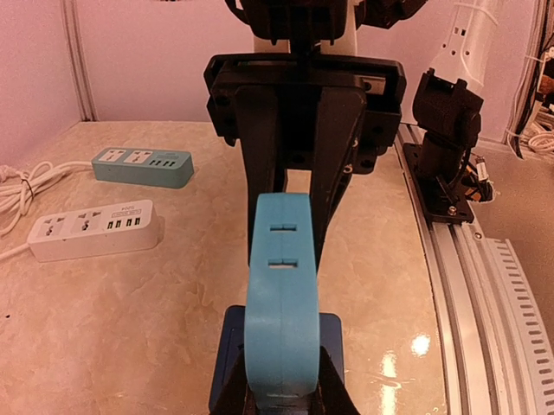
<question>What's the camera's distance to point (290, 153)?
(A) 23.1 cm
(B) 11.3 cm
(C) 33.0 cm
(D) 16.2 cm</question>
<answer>D</answer>
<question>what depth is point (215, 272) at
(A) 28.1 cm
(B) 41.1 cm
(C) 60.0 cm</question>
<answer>A</answer>
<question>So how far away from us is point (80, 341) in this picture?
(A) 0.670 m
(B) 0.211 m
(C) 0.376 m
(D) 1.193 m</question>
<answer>B</answer>
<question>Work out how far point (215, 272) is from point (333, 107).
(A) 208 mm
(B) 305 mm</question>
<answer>A</answer>
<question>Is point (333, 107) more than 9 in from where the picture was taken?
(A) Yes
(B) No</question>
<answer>B</answer>
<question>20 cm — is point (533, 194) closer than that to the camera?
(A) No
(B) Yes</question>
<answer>A</answer>
